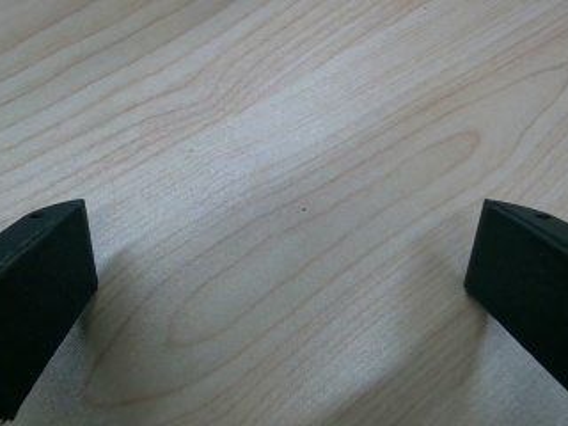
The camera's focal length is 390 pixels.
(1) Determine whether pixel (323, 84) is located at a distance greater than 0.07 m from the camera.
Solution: yes
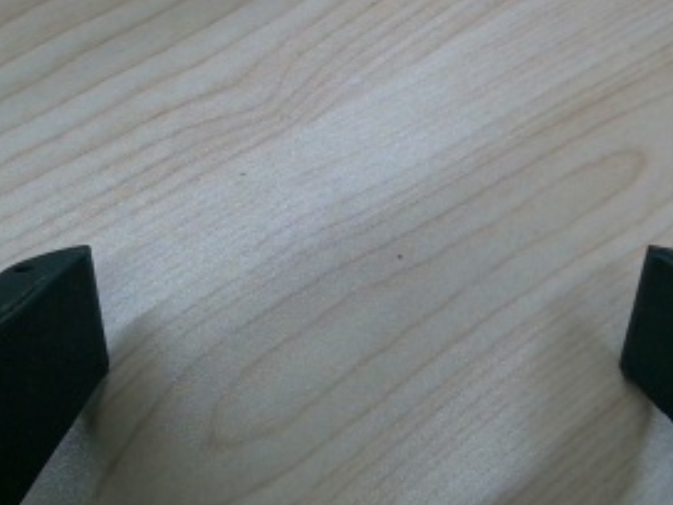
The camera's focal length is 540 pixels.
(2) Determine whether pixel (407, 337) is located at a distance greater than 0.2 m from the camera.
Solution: no
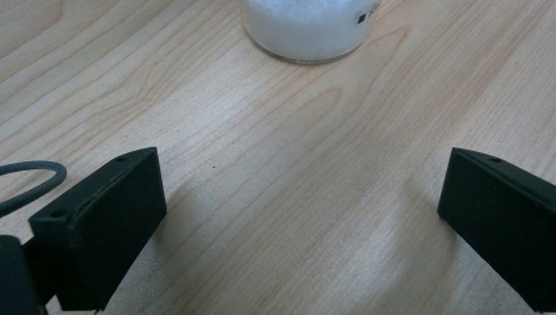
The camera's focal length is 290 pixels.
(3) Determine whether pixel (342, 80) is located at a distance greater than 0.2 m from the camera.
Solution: no
